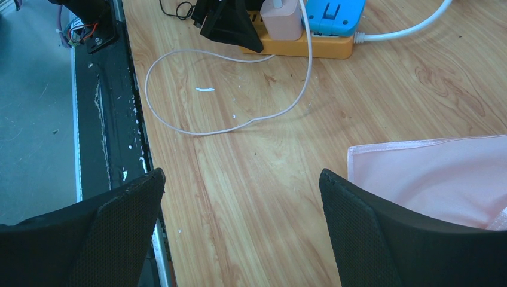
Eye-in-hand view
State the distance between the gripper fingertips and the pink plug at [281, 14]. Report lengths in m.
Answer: approx 0.220 m
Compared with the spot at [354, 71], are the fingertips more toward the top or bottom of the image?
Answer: Bottom.
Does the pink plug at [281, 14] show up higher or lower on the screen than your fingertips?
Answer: Higher.
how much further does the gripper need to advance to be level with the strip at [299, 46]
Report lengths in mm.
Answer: Roughly 228 mm.
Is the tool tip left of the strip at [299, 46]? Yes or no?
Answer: yes
